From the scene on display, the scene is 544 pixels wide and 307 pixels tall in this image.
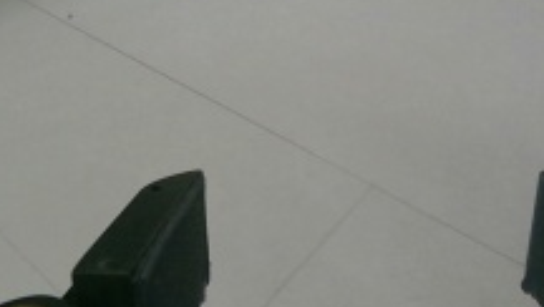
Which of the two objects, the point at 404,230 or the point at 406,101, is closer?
the point at 404,230

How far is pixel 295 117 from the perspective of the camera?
0.703 ft

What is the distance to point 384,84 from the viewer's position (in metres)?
0.216

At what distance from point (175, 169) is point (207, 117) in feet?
0.092

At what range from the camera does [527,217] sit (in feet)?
0.536

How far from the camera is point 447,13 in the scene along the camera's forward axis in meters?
0.237

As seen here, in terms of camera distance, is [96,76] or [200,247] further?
[96,76]

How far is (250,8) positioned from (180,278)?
205mm

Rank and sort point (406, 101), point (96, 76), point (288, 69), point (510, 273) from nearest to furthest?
point (510, 273)
point (406, 101)
point (288, 69)
point (96, 76)

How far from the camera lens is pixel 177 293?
82 millimetres

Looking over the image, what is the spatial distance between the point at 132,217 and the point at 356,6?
0.196 meters

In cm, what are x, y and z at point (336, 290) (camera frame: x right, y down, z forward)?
(2.0, 4.1, 16.2)

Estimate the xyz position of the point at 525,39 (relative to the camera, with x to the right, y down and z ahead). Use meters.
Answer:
(0.103, -0.047, 0.216)

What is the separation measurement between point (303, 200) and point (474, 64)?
0.090m

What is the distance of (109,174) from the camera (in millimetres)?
215

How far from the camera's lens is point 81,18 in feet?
0.960

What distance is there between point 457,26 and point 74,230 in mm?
172

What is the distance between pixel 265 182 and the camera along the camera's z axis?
19.6cm

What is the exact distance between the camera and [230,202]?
0.193 meters

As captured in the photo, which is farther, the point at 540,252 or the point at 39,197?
the point at 39,197

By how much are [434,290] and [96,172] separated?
134 millimetres

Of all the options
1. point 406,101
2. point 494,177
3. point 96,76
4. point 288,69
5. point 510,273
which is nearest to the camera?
point 510,273

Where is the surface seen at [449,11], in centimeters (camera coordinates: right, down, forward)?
(7.8, -6.2, 23.7)
